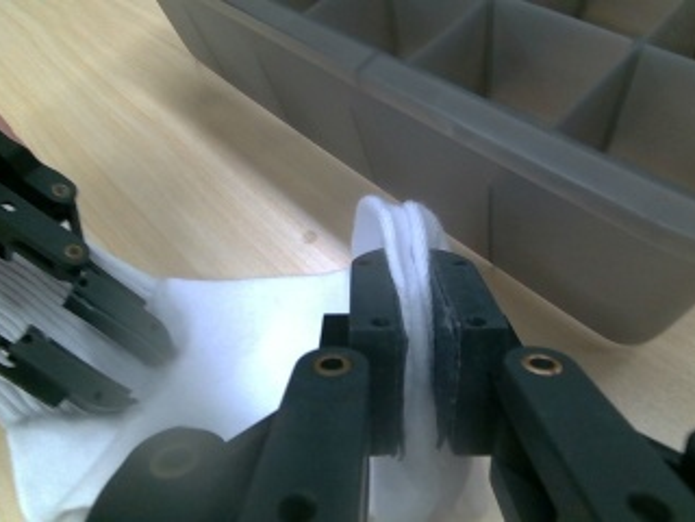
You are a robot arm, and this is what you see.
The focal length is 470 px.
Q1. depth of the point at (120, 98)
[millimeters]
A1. ~280 millimeters

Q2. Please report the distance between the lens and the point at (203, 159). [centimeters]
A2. ~24 centimeters

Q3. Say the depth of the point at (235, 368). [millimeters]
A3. ~171 millimeters

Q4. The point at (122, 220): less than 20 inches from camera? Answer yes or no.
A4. yes

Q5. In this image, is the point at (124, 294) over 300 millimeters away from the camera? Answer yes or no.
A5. no

